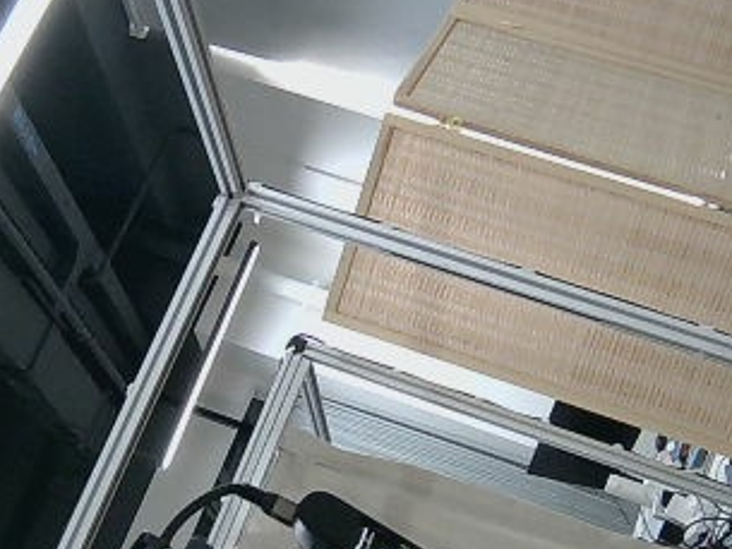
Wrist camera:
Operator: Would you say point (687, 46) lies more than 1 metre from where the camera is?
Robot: yes
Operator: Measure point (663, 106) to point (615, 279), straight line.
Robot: about 0.42 metres
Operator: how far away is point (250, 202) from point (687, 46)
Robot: about 1.10 metres
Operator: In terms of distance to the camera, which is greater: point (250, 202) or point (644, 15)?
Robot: point (644, 15)
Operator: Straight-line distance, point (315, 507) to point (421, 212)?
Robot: about 1.48 metres
